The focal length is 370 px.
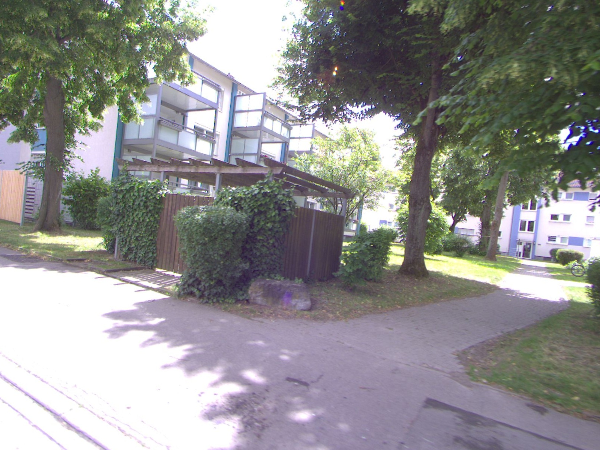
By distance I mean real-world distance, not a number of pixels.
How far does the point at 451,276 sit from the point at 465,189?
966 inches

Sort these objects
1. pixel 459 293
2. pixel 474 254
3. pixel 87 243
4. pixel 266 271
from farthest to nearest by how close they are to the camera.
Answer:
pixel 474 254 > pixel 87 243 > pixel 459 293 > pixel 266 271

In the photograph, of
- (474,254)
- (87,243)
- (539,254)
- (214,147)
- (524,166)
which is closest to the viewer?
(524,166)

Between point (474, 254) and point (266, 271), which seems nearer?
point (266, 271)

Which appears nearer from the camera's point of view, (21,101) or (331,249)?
(331,249)

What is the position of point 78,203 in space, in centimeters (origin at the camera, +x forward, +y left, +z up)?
(1402, 853, 78)

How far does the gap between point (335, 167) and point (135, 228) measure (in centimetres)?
1794

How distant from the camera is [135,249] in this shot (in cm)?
825

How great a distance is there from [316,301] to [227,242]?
1934 mm

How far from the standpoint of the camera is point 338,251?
942 cm

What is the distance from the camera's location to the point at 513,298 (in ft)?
33.2

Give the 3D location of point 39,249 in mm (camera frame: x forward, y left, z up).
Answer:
(8982, 6485, -588)

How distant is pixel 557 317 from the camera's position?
7.81 metres

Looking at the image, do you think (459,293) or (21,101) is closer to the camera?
(459,293)

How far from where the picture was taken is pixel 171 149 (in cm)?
1690

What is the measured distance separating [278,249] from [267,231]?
485 millimetres

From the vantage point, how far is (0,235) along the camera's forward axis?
1045 cm

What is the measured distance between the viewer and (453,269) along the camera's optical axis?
15.4 m

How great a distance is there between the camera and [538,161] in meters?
4.64

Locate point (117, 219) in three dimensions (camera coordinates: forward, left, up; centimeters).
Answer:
(858, 429, 13)

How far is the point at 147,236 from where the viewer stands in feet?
26.8

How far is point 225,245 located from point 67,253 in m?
5.46

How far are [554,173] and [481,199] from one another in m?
34.9
